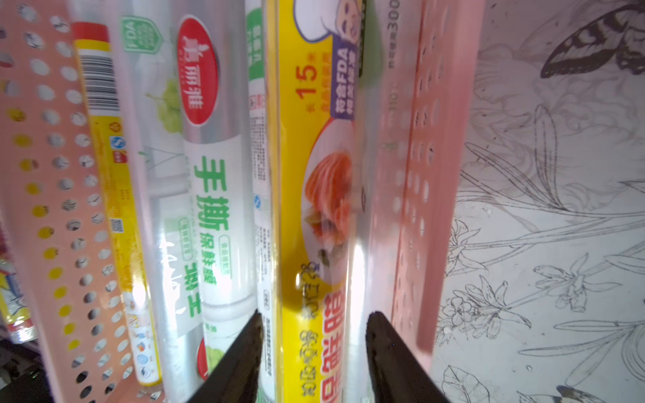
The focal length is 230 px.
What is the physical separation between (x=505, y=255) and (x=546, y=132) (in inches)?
3.00

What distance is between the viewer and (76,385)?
0.593 ft

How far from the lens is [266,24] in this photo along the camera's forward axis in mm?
88

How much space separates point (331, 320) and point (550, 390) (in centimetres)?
19.2

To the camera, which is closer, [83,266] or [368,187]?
[368,187]

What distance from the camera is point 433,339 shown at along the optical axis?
94 millimetres

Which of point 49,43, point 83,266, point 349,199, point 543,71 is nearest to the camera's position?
point 349,199

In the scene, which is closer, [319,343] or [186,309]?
[319,343]

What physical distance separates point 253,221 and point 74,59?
0.172 meters

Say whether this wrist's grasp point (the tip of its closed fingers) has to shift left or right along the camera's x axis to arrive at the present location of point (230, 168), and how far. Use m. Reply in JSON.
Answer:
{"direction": "left", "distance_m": 0.054}

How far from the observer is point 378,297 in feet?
0.443

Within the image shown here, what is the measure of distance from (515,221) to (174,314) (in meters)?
0.252

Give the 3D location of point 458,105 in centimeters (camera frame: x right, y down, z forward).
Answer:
(4.6, -2.8, 7.4)

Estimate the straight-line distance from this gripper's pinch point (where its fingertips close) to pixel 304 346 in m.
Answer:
0.021

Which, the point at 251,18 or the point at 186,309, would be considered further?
the point at 186,309

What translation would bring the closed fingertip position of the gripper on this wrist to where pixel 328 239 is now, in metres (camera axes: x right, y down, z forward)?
(0.005, -0.034, 0.003)

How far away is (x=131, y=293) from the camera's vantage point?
0.190 metres

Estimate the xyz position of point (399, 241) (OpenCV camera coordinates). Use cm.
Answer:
(4.6, 2.3, 12.5)

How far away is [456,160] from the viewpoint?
3.05 inches

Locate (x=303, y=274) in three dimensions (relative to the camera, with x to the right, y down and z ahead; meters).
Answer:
(-0.006, 0.031, 0.099)

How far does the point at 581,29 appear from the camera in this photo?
0.123m

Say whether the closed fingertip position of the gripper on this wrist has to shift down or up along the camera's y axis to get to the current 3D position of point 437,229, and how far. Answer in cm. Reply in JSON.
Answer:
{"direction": "up", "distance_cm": 4.0}

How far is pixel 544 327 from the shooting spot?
15.8 centimetres

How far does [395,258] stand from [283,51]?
109 mm

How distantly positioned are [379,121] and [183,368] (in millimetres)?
231

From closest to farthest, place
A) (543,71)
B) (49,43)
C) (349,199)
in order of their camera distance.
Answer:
(349,199) → (543,71) → (49,43)

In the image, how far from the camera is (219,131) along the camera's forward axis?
134 millimetres
